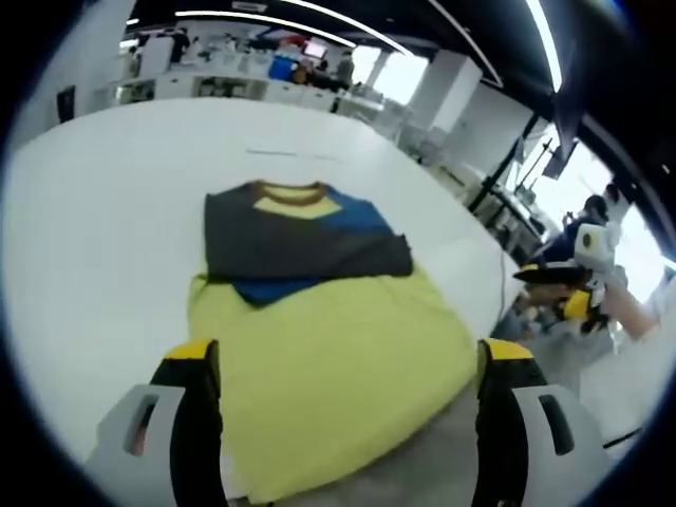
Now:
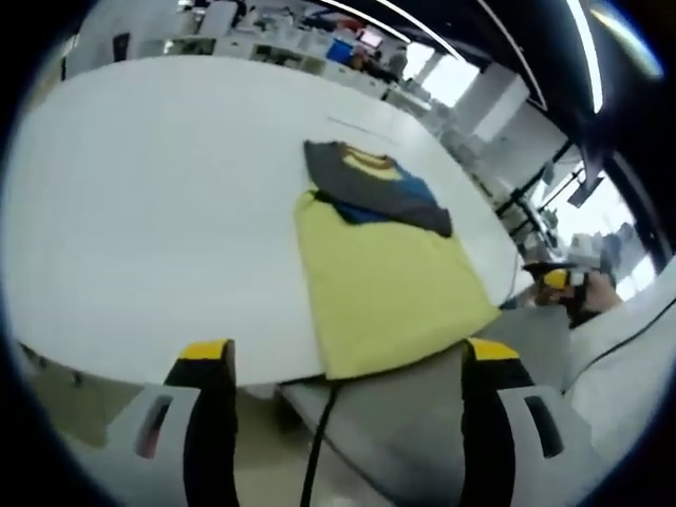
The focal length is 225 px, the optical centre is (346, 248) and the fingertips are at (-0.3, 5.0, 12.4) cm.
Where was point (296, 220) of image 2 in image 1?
[188, 315]
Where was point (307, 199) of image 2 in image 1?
[198, 286]
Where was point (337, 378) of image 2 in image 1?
[262, 502]
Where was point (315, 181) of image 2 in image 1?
[208, 258]
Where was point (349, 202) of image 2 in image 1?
[255, 275]
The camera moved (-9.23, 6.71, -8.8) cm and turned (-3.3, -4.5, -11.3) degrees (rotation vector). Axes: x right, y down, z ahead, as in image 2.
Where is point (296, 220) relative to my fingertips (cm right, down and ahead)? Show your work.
In image 1: (188, 315)
Lens distortion: too large to triangulate
Estimated depth ≈ 27.7 cm
Right of the camera ≈ -6.4 cm
Down from the camera ≈ -3.5 cm
From the fingertips = (right, down, depth) − fingertips = (-6.4, -3.5, 27.7) − (-0.3, 5.0, 12.4) = (-6.1, -8.5, 15.3) cm
Would the fingertips close on that exact spot? no
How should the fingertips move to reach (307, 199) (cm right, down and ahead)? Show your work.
In image 1: (198, 286)
Lens distortion: too large to triangulate
Estimated depth ≈ 30.1 cm
Right of the camera ≈ -5.3 cm
Down from the camera ≈ -6.7 cm
From the fingertips = (right, down, depth) − fingertips = (-5.3, -6.7, 30.1) − (-0.3, 5.0, 12.4) = (-5.0, -11.7, 17.7) cm
Would the fingertips close on that exact spot? no
